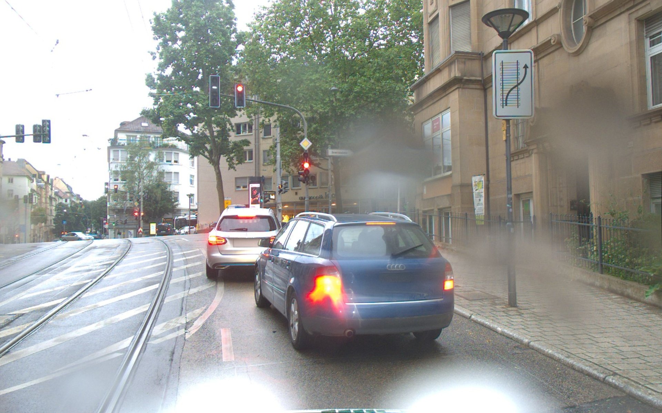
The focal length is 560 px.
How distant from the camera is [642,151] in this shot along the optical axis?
38.7 feet

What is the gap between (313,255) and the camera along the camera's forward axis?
591 cm

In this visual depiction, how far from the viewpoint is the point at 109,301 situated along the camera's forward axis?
930cm

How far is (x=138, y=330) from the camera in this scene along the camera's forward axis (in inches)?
274

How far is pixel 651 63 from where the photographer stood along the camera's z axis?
1183 cm

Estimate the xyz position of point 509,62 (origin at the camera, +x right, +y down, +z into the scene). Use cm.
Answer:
(263, -205, 848)

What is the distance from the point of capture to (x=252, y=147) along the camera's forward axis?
6357 cm

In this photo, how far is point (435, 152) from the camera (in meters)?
20.7

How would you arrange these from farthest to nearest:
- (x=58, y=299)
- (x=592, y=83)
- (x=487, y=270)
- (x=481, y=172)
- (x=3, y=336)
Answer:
(x=481, y=172) → (x=592, y=83) → (x=487, y=270) → (x=58, y=299) → (x=3, y=336)

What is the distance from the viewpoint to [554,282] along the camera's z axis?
34.3ft

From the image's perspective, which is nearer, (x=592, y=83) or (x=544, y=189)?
(x=592, y=83)

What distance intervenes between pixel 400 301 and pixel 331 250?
0.84 metres

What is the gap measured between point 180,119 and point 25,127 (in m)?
17.7

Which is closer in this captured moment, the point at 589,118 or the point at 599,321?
the point at 599,321

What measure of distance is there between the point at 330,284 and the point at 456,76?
14.0m

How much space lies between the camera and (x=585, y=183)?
562 inches

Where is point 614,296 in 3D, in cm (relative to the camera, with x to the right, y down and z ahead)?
(443, 142, 885)

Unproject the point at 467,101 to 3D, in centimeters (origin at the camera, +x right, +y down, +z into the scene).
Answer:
(429, -319, 1826)

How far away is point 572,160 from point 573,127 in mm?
1788

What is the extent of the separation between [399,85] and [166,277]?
104 feet

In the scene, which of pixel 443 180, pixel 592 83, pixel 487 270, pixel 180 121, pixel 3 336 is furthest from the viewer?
pixel 180 121

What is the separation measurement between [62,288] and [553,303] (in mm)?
8966

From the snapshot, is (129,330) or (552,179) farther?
(552,179)
